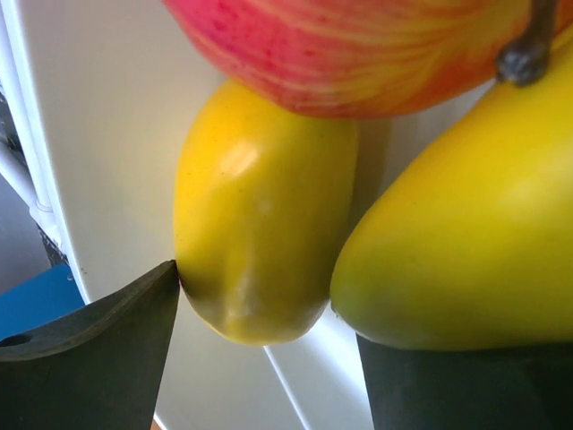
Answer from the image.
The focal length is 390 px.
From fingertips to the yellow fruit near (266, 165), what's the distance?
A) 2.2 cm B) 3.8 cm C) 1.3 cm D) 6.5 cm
D)
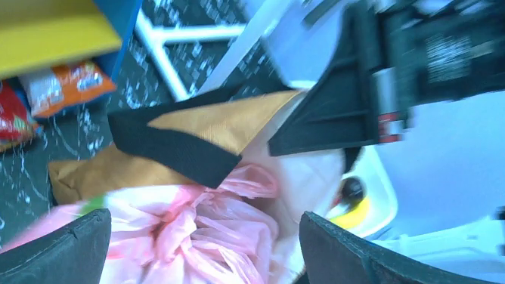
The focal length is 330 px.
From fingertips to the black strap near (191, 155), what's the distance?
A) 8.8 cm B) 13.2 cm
B)
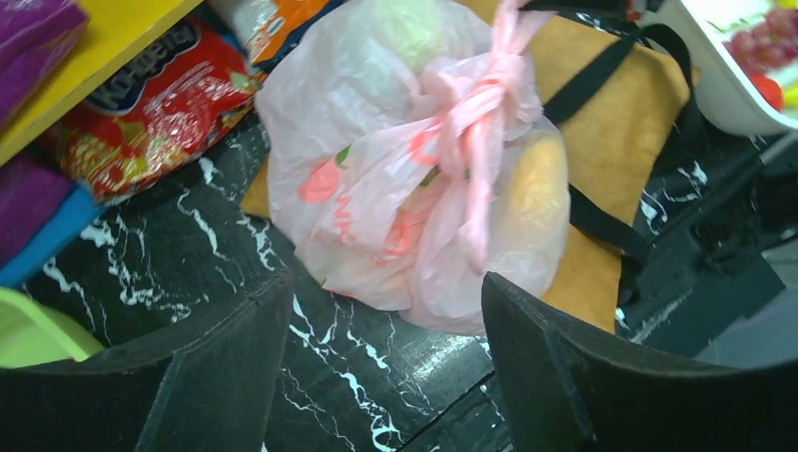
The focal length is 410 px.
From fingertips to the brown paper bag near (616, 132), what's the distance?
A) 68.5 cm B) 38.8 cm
B)
